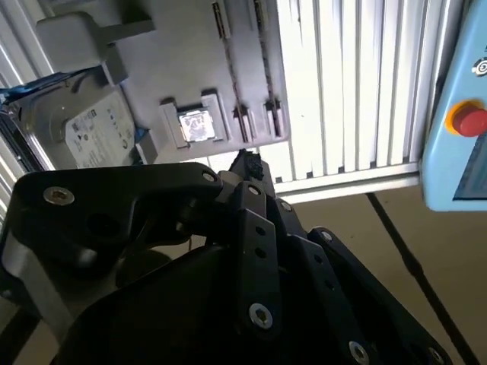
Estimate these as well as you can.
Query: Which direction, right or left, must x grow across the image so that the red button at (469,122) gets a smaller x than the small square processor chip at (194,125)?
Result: Left.
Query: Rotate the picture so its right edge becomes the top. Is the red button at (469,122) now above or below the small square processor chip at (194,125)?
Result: Above.
